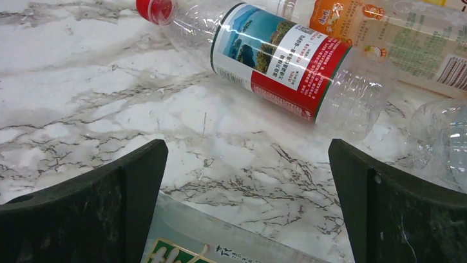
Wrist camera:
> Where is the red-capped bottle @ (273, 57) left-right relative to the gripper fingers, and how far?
1.8 cm to the right
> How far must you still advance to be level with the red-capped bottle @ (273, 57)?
6.7 cm
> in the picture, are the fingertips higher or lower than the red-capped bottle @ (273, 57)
lower
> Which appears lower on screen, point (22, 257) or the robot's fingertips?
point (22, 257)
